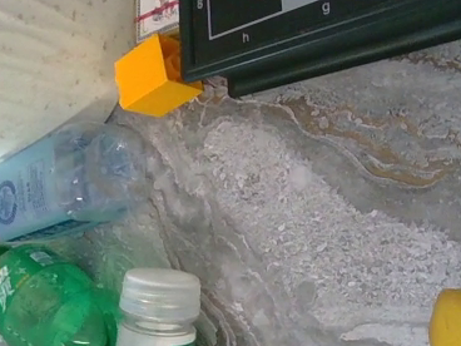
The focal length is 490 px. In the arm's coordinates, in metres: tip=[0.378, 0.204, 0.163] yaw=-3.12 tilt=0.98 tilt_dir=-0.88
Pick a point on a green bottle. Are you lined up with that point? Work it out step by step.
Green bottle: pixel (46, 307)
Where the gripper would land if lowered vertically: (433, 285)
Gap right in the image ≈ -0.191 m
Gap up in the image ≈ -0.012 m
Image right, in the arm's axes = (cos(yaw), sin(yaw)) = (cos(-3.12), sin(-3.12)) = (-1.000, -0.022)
Image up, in the arm's axes = (-sin(yaw), cos(yaw)) = (0.022, -1.000)
Move = gap right × image right + gap up × image up = -0.191 × (-1.000, -0.022) + (-0.012) × (0.022, -1.000) = (0.191, 0.016) m
Goal = tip + move = (0.378, 0.204) + (0.191, 0.016) = (0.569, 0.220) m
Distance to move = √(0.191² + 0.016²) = 0.192 m
Lined up (within 0.02 m)? 0.192 ≥ 0.02, so no
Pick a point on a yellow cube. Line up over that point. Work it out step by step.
Yellow cube: pixel (152, 88)
Where the gripper would land if lowered vertically: (433, 285)
Gap right in the image ≈ -0.122 m
Gap up in the image ≈ 0.107 m
Image right, in the arm's axes = (cos(yaw), sin(yaw)) = (cos(-3.12), sin(-3.12)) = (-1.000, -0.022)
Image up, in the arm's axes = (-sin(yaw), cos(yaw)) = (0.022, -1.000)
Move = gap right × image right + gap up × image up = -0.122 × (-1.000, -0.022) + 0.107 × (0.022, -1.000) = (0.124, -0.104) m
Goal = tip + move = (0.378, 0.204) + (0.124, -0.104) = (0.502, 0.100) m
Distance to move = √(0.124² + (-0.104)²) = 0.162 m
Lined up before the move (within 0.02 m)? 0.162 ≥ 0.02, so no
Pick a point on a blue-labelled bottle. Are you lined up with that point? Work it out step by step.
Blue-labelled bottle: pixel (77, 178)
Where the gripper would land if lowered vertically: (433, 285)
Gap right in the image ≈ -0.162 m
Gap up in the image ≈ 0.059 m
Image right, in the arm's axes = (cos(yaw), sin(yaw)) = (cos(-3.12), sin(-3.12)) = (-1.000, -0.022)
Image up, in the arm's axes = (-sin(yaw), cos(yaw)) = (0.022, -1.000)
Move = gap right × image right + gap up × image up = -0.162 × (-1.000, -0.022) + 0.059 × (0.022, -1.000) = (0.163, -0.055) m
Goal = tip + move = (0.378, 0.204) + (0.163, -0.055) = (0.541, 0.149) m
Distance to move = √(0.163² + (-0.055)²) = 0.172 m
Lined up (within 0.02 m)? 0.172 ≥ 0.02, so no
